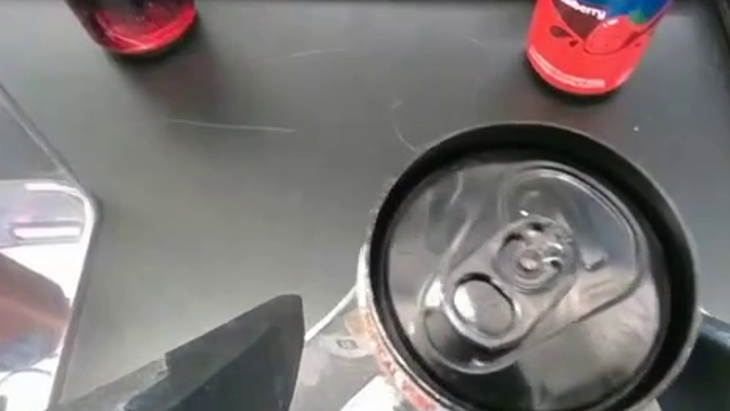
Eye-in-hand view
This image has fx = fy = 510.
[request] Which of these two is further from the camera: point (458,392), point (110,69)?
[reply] point (110,69)
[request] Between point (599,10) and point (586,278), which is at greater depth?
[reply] point (599,10)
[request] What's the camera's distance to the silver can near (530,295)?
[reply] 7.5 centimeters
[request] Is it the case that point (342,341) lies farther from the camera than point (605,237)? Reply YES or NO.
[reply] YES
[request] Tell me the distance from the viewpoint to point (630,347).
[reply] 7.3 centimeters
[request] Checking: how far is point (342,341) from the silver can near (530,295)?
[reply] 17.6 centimeters
